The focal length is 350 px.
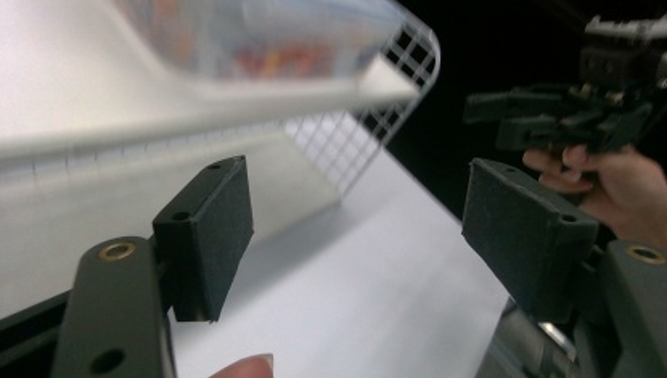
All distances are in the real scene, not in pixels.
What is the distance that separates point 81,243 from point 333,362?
0.257m

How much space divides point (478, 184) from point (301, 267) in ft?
1.093

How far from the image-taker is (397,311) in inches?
17.18

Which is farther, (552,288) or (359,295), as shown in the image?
(359,295)

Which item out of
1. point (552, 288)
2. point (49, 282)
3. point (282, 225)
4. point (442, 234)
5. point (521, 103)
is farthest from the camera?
point (442, 234)

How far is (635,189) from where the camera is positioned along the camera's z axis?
0.300 m

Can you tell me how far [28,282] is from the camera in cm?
26.2

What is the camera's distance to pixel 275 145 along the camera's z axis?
524mm

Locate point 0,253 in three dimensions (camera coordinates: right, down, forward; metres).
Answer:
(-0.254, 0.049, 0.266)

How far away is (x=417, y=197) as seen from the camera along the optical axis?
651mm

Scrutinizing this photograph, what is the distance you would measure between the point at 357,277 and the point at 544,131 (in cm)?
27.3

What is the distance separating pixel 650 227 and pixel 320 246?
334mm

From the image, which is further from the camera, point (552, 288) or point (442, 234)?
point (442, 234)

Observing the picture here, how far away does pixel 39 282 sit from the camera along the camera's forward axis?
0.265 meters

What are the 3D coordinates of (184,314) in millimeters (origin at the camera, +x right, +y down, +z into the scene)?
(-34, 29, 80)

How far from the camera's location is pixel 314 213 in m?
0.466

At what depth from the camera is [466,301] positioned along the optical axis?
0.513 meters
